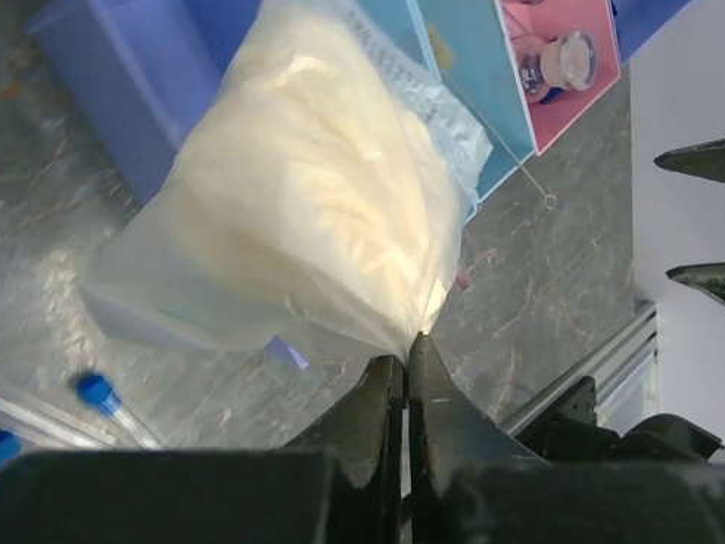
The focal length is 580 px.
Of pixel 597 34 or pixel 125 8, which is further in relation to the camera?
pixel 597 34

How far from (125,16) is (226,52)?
0.04 metres

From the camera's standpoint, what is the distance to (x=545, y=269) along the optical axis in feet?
1.78

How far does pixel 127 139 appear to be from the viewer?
0.24m

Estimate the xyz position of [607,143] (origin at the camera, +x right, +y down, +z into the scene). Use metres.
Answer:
(0.270, -0.141, 0.615)

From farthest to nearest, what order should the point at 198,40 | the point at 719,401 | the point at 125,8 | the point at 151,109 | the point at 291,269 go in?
the point at 719,401 > the point at 198,40 > the point at 125,8 > the point at 151,109 > the point at 291,269

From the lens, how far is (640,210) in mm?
721

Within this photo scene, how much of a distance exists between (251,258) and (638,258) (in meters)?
0.73

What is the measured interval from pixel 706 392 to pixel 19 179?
31.75 inches

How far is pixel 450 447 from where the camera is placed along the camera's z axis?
76 millimetres

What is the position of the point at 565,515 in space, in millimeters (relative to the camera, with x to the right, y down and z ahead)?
(11, 13, 31)

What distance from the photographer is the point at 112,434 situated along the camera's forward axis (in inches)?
11.00

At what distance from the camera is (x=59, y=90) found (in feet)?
0.83

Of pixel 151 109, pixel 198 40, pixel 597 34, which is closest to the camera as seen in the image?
pixel 151 109

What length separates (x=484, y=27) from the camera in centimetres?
34.7

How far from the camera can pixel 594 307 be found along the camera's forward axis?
625 mm

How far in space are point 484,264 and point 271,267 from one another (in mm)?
359

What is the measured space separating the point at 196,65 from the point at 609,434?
0.46m

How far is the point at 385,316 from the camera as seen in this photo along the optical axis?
0.425ft

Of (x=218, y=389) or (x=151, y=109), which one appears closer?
(x=151, y=109)

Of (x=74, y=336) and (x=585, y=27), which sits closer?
(x=74, y=336)

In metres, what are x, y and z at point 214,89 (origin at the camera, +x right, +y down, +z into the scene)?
(-0.073, -0.091, 0.294)
